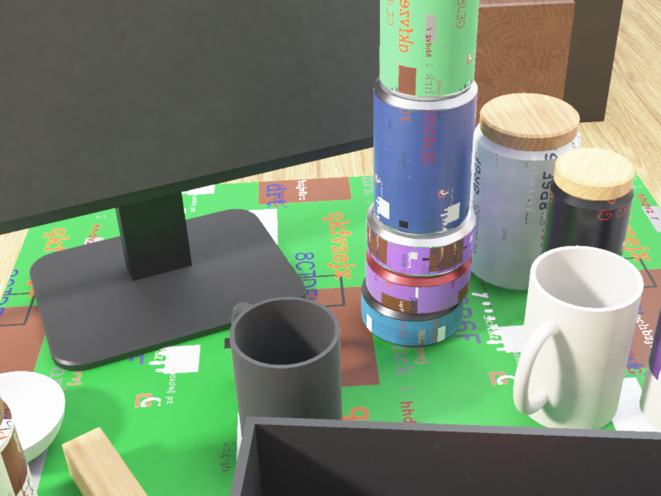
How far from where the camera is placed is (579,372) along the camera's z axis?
0.62 m

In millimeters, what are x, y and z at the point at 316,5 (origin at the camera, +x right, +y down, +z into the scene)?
(-12, -194, 724)

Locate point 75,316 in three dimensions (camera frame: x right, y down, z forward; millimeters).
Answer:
(-215, 58, 763)

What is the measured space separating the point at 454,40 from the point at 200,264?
1.109ft

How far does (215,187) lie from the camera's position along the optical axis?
0.95m

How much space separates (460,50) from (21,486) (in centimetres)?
39.0

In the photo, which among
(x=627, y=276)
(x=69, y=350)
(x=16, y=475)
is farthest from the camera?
(x=69, y=350)

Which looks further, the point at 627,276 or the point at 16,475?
the point at 627,276

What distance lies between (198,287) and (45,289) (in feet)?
0.45

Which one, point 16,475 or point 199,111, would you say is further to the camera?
point 199,111

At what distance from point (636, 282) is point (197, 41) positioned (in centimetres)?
37.1

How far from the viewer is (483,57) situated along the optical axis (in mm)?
1849

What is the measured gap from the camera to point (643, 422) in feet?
2.16

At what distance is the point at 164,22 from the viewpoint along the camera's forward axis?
26.81 inches

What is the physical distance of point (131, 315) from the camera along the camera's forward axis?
76.2cm

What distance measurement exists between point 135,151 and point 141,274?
126mm

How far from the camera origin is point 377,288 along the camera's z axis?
714mm

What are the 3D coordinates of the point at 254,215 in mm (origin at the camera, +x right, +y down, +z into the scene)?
(-75, -32, 886)

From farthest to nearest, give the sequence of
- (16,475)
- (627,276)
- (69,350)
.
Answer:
(69,350)
(627,276)
(16,475)

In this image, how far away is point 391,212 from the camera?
67.3 cm

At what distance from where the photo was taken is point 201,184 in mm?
768

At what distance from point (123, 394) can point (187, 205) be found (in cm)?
27.5
